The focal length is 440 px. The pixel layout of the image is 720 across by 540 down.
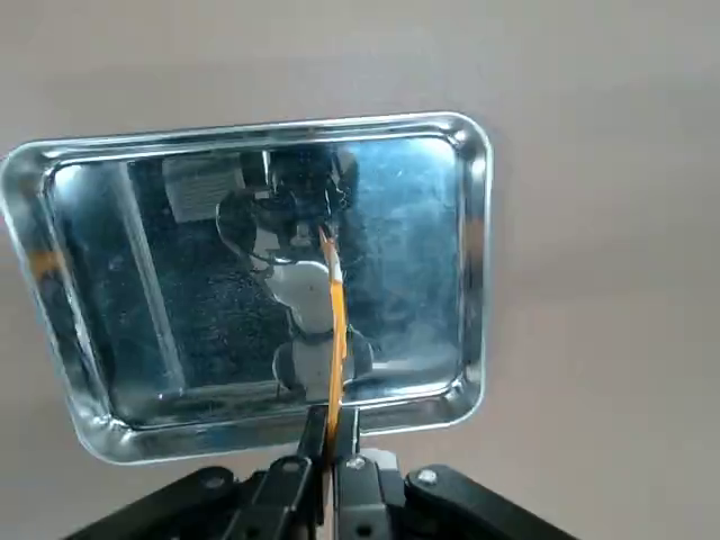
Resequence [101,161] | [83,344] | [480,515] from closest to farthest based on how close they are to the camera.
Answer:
[480,515] < [101,161] < [83,344]

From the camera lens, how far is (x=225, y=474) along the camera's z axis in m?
0.105

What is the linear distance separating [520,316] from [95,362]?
0.284 metres

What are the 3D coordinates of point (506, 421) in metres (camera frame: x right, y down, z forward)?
(0.111, 0.115, 0.332)

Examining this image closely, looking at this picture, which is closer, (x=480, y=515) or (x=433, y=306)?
(x=480, y=515)

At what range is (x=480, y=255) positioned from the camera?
267 mm

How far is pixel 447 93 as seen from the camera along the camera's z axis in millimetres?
254

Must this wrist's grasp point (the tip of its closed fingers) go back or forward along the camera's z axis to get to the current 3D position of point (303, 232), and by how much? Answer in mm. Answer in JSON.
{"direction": "forward", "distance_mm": 113}

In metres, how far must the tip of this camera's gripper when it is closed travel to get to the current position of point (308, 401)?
0.159

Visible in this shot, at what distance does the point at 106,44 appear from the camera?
227 mm

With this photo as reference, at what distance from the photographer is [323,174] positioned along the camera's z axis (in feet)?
0.849

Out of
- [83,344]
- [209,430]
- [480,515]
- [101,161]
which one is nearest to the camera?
[480,515]

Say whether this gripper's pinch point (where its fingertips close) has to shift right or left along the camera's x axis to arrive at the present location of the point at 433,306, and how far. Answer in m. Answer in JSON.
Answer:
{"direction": "right", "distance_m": 0.057}

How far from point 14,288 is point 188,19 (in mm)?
189

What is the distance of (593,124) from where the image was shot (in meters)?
0.268

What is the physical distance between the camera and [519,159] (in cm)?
27.0

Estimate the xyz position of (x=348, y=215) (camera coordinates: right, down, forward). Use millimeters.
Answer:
(-8, -35, 268)

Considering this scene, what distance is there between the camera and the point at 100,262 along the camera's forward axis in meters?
0.260

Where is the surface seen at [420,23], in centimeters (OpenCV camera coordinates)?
(3.3, -13.8, 24.1)

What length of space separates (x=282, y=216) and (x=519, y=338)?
185mm

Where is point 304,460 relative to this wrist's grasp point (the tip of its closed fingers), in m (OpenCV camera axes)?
(-0.006, -0.007, -0.046)

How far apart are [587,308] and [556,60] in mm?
167

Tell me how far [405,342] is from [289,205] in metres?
0.121

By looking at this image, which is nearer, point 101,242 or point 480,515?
point 480,515

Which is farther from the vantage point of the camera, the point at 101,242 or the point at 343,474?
the point at 101,242

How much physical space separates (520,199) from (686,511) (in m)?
0.331

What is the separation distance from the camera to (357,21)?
0.237 metres
